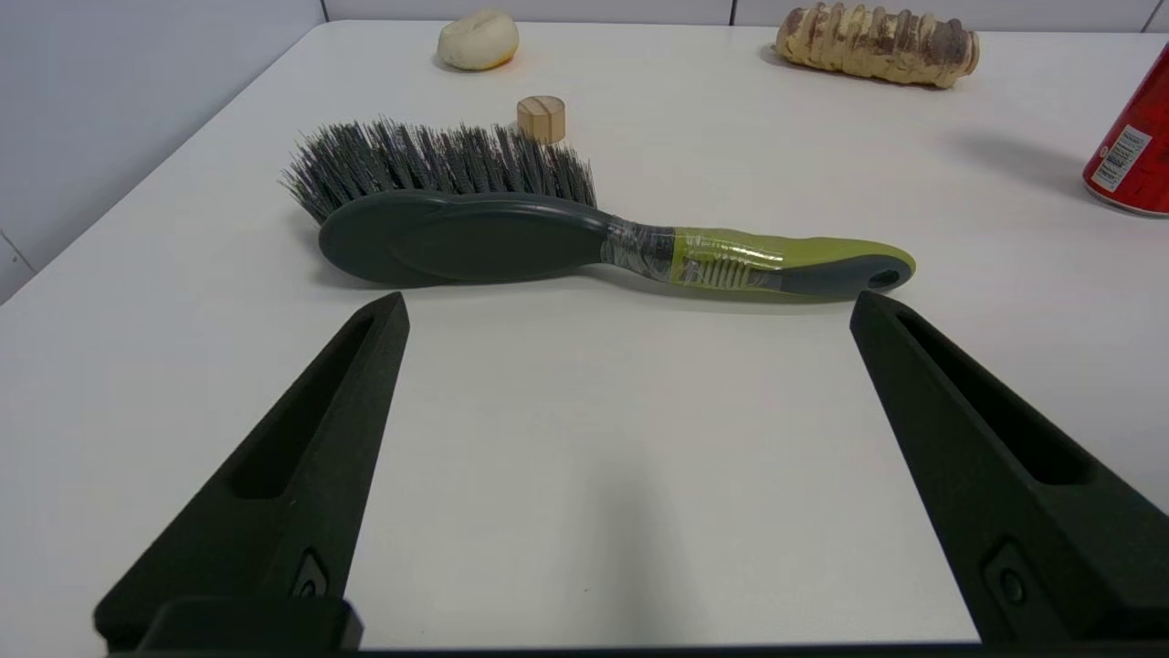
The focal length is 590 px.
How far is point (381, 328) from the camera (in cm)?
10.4
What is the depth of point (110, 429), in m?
0.222
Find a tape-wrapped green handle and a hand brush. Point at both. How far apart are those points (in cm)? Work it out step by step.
Tape-wrapped green handle: at (716, 259), depth ~ 26.3 cm
Hand brush: at (460, 204), depth ~ 26.0 cm
Offset in the image plane ~ 11.6 cm
Depth offset = 26.3 - 26.0 = 0.3 cm
Straight-line distance = sqrt(offset in the image plane**2 + depth offset**2) = sqrt(11.6**2 + 0.3**2) = 11.6 cm
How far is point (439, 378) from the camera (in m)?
0.242
